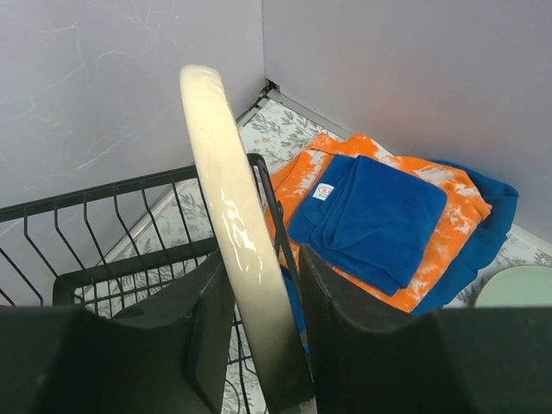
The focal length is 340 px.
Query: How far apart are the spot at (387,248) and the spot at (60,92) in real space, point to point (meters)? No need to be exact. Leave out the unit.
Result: 0.40
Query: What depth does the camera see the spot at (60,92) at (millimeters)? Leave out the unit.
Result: 337
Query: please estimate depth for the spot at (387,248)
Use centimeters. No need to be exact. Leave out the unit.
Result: 42
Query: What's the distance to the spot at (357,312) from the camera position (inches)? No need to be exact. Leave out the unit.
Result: 3
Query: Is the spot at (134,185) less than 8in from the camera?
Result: No.
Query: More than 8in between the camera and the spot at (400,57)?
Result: Yes.
